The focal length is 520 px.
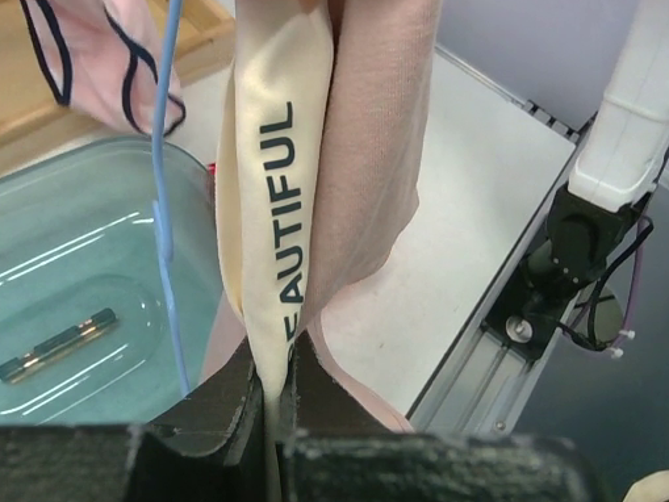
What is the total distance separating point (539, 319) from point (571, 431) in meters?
0.12

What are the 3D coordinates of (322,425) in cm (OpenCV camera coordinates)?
(-0.2, 2.6, 7.7)

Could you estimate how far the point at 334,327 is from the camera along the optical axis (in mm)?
510

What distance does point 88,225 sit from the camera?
1.637 feet

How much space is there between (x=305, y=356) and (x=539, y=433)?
47.1 centimetres

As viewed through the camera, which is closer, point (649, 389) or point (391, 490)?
point (391, 490)

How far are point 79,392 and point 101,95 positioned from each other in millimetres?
269

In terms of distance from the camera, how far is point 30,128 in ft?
1.69

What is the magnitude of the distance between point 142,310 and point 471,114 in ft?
1.61

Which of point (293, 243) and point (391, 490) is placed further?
point (293, 243)

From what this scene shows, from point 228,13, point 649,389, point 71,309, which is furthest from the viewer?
point 228,13

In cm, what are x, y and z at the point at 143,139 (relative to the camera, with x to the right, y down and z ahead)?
(-18.2, -10.6, 48.6)

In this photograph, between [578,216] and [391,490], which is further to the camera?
[578,216]

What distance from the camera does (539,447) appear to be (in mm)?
34

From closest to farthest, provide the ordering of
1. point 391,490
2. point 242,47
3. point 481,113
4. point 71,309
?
point 391,490 → point 242,47 → point 71,309 → point 481,113

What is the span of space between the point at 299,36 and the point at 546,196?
63.8 cm

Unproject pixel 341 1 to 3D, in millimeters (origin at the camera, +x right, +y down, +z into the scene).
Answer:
(1, -43, 90)

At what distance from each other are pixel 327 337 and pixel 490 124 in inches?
15.21

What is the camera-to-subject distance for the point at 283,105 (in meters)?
0.09

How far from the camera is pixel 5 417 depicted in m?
0.40

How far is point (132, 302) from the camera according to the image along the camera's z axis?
472 millimetres

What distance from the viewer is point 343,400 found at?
0.09 m

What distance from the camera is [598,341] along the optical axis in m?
0.57
